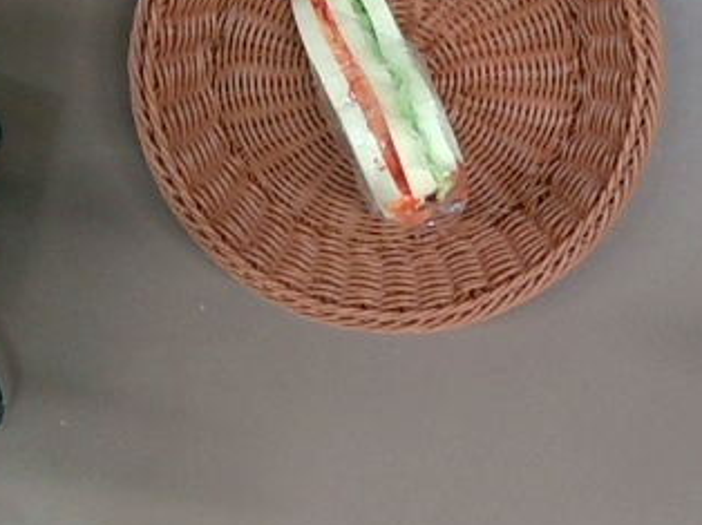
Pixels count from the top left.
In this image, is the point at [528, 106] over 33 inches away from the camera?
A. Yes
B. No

B

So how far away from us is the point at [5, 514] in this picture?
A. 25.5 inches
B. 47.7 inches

A

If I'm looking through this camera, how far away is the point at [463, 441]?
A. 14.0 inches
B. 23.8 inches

B

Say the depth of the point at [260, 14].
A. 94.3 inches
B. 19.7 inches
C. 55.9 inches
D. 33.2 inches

B

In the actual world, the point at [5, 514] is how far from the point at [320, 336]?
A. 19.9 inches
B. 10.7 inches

B

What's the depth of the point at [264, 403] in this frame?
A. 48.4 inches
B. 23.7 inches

B

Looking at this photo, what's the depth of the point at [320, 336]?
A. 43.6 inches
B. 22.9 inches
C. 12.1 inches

B

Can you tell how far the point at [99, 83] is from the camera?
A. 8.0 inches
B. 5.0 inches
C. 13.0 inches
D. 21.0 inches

D

